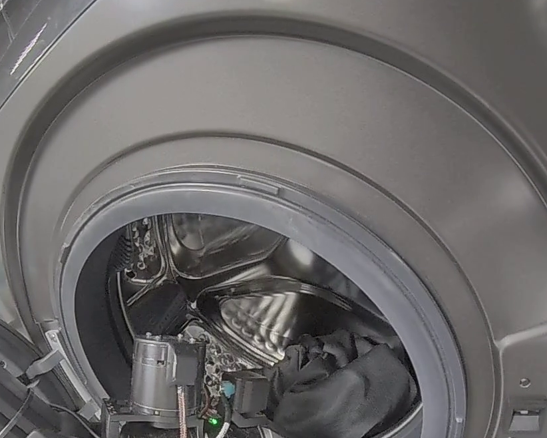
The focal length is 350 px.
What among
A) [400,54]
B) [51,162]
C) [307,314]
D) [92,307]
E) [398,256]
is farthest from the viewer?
[307,314]

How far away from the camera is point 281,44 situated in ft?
0.463

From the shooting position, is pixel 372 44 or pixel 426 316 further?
pixel 426 316

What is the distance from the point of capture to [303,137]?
6.12 inches

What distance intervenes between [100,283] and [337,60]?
0.829 feet

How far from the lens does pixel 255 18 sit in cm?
13.8

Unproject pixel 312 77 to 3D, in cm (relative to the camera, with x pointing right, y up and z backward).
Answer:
(1.7, 5.6, -14.4)

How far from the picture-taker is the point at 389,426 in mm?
316

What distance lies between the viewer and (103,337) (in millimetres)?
292

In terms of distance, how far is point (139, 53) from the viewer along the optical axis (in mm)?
158

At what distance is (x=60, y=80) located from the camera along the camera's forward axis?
0.170 metres

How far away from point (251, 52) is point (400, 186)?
0.080 meters

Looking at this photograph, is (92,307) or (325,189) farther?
(92,307)

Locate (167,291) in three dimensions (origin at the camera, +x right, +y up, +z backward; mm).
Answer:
(-174, -117, -554)

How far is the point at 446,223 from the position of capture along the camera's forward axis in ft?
0.479

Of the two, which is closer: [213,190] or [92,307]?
[213,190]

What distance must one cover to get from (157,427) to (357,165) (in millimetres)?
225

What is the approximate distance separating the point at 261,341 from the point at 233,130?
0.467 meters

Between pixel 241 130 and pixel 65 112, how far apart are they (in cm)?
11.1

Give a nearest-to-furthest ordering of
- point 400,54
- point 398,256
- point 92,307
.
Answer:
point 400,54, point 398,256, point 92,307

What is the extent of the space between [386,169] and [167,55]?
0.107 meters

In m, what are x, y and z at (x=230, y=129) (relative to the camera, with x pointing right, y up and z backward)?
(-0.018, 0.042, -0.165)

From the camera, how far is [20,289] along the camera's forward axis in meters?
0.275
